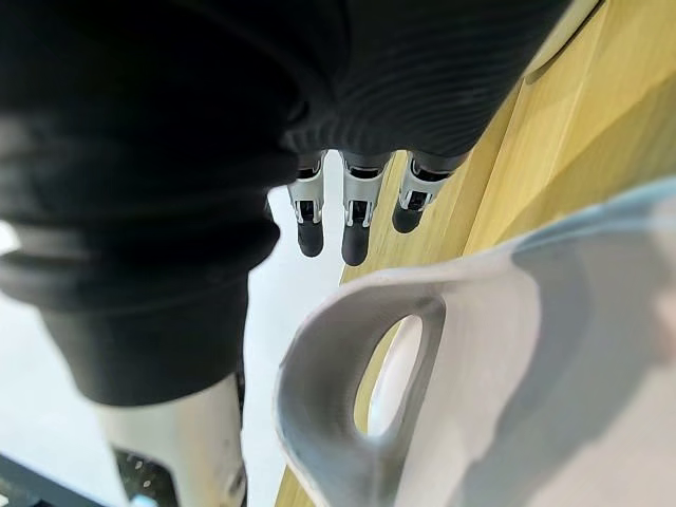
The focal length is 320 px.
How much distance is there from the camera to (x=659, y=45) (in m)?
0.076

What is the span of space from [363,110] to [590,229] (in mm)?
70

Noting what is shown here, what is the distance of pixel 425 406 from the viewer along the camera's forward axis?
0.434 feet

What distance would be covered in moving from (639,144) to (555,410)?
2.69 inches

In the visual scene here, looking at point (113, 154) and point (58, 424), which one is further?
point (58, 424)

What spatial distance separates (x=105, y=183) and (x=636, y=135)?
0.372 feet

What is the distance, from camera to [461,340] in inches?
4.88

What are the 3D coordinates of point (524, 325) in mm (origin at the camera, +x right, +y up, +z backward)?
(58, -18, -95)

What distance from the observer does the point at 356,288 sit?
0.133 metres

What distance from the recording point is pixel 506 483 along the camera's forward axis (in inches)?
3.24

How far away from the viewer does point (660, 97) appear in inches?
2.84

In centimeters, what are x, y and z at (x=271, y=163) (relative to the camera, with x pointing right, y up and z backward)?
(-0.9, 1.7, -5.2)

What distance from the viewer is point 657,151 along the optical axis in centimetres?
7.0

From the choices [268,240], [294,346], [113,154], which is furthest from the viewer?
[294,346]

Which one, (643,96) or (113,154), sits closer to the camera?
(113,154)

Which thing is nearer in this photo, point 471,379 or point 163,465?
point 163,465

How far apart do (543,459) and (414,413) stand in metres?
0.079

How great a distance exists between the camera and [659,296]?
0.210ft

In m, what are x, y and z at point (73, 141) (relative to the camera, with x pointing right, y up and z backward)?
(-0.030, 0.014, -0.037)

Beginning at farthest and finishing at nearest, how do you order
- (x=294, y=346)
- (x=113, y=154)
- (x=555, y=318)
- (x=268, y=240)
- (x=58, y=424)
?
(x=58, y=424) > (x=294, y=346) > (x=555, y=318) > (x=268, y=240) > (x=113, y=154)

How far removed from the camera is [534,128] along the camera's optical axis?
0.149 m
